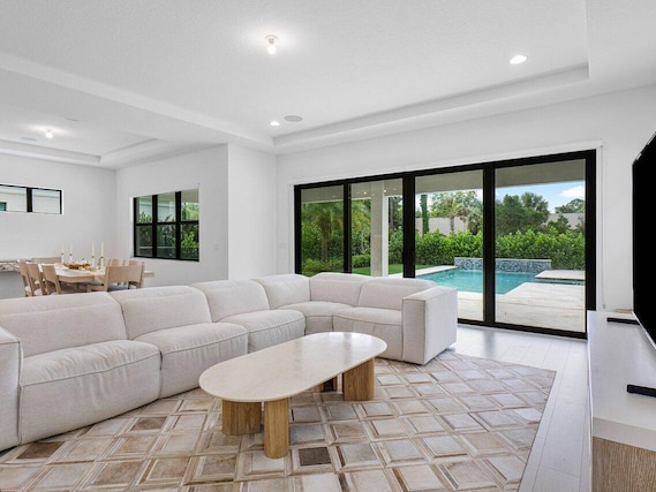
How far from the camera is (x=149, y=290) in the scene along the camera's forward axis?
3.30 meters

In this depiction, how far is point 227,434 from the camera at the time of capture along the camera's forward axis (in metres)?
2.22

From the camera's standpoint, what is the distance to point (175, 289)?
345 cm

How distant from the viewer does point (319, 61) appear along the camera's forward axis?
11.7ft

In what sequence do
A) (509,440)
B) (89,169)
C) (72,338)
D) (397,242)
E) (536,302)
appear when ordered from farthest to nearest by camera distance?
(89,169) > (397,242) > (536,302) > (72,338) > (509,440)

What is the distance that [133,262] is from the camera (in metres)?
5.92

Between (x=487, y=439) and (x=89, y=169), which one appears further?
(x=89, y=169)

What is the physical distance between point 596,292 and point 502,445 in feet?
9.22

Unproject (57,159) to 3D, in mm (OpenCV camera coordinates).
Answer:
(-5197, -1659, 7287)

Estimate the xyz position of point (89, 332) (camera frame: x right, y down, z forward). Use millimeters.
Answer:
(-1717, 621, 2736)

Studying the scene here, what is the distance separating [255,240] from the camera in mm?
6413

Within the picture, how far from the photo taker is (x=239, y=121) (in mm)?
5381

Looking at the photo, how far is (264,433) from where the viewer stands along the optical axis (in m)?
2.06

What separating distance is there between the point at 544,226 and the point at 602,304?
103cm

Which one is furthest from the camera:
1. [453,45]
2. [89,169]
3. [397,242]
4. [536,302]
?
[89,169]

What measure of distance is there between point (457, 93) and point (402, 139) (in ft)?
3.89

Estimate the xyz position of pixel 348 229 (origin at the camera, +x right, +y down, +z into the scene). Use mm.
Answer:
(336, -264, 6275)

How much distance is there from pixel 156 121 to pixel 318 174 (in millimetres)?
2561

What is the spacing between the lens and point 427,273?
5422 millimetres

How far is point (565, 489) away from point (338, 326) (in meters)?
2.40

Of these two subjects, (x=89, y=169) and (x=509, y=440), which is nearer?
(x=509, y=440)

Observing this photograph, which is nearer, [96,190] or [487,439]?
[487,439]

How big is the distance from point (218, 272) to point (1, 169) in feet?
14.9
